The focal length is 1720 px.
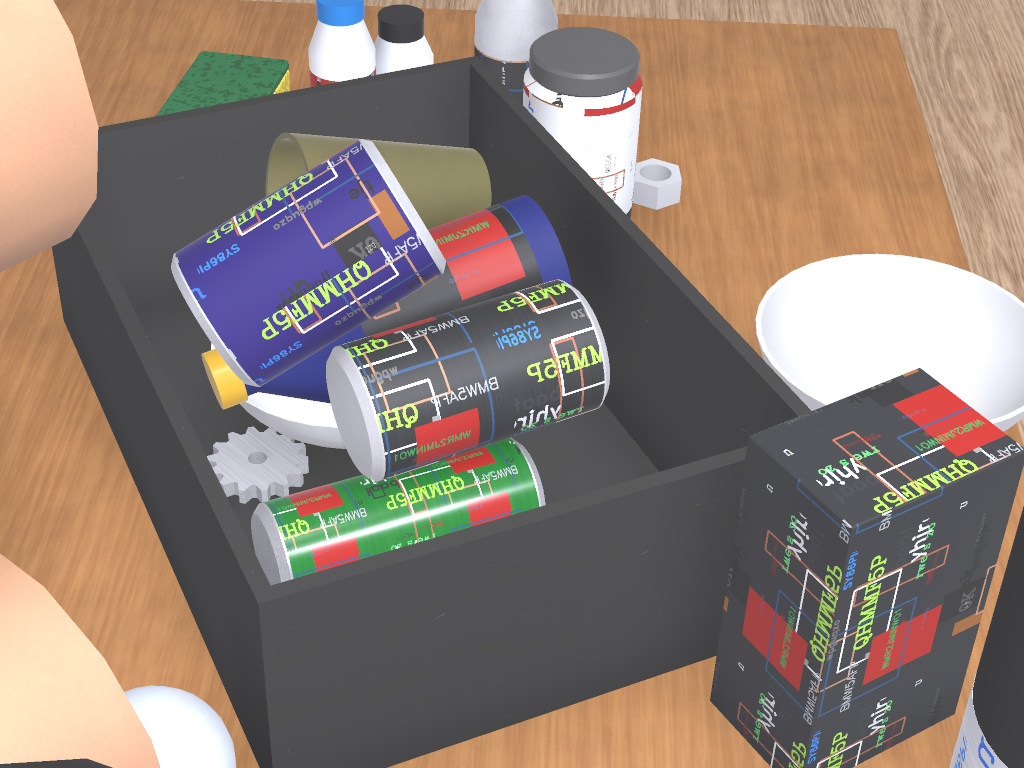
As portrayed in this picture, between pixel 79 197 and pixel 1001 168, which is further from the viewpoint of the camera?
pixel 1001 168

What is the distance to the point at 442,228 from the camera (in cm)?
87.6

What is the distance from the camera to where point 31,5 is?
1.250ft

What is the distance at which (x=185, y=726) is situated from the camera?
0.679 m

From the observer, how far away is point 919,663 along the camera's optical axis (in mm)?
731

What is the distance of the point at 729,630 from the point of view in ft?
2.440

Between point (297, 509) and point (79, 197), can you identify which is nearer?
point (79, 197)

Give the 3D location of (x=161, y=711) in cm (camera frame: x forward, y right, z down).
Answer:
(68.0, -13.9, 13.0)

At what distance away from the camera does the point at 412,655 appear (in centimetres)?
70.9

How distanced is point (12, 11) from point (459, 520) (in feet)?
1.516

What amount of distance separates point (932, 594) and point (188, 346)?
1.510 feet

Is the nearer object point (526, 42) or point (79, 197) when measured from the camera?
point (79, 197)

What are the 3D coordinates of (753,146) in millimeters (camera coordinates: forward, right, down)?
(1178, 166, -163)

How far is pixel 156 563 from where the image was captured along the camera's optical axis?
84.0 centimetres

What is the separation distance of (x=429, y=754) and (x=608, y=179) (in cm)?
42.3

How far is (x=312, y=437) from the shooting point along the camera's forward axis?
865mm

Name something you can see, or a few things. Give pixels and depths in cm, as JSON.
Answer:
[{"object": "gear", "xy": [259, 464], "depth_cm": 88.3}]

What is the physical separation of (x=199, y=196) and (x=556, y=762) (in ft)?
1.334
